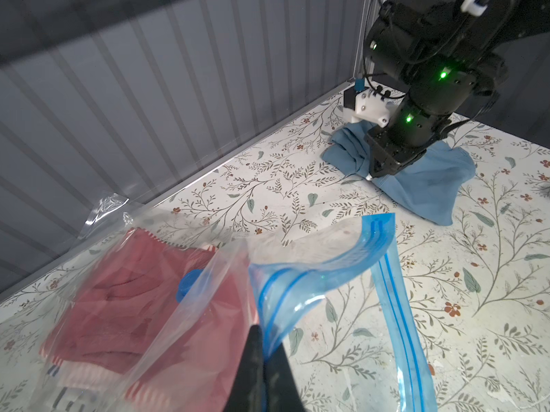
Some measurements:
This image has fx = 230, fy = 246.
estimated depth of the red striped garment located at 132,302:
32cm
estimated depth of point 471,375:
27cm
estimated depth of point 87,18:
30cm
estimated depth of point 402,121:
30cm
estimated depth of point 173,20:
36cm
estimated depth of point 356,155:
46cm
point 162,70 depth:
38cm
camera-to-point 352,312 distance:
32cm
